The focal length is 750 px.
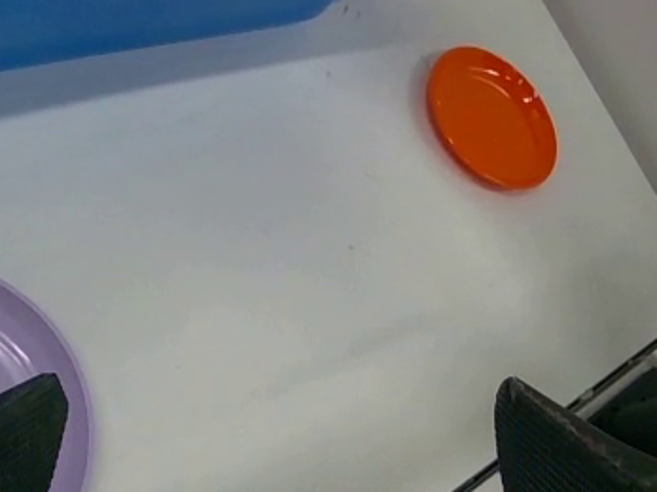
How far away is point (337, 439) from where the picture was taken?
49.9 centimetres

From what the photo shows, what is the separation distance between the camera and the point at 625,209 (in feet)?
2.56

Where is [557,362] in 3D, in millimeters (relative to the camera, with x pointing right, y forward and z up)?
(196, 638, -101)

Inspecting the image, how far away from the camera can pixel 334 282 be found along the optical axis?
55.0 centimetres

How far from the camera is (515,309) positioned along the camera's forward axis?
0.64 meters

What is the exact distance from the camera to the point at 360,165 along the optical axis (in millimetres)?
613

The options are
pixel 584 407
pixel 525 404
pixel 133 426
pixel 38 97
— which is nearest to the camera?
pixel 525 404

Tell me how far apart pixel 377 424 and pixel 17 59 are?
341 mm

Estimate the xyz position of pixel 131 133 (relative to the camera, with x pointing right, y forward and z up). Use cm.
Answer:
(-13.6, 51.5, 7.7)

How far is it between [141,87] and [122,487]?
0.28m

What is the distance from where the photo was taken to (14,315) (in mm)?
421

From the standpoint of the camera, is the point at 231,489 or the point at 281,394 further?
the point at 281,394

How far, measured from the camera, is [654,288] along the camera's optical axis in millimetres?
752

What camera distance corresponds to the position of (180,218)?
507 mm

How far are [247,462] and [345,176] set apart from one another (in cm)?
24.6

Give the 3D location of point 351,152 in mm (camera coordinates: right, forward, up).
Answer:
(18, 614, 75)

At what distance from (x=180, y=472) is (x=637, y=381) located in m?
0.43

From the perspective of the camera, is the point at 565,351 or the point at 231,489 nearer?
the point at 231,489

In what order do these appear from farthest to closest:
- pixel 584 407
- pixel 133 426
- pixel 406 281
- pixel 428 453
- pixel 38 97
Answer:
pixel 584 407 > pixel 406 281 > pixel 428 453 > pixel 38 97 > pixel 133 426

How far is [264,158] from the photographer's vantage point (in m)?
0.56

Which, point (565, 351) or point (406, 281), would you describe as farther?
point (565, 351)

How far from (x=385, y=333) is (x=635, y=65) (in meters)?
0.47

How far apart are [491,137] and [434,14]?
14.0 cm
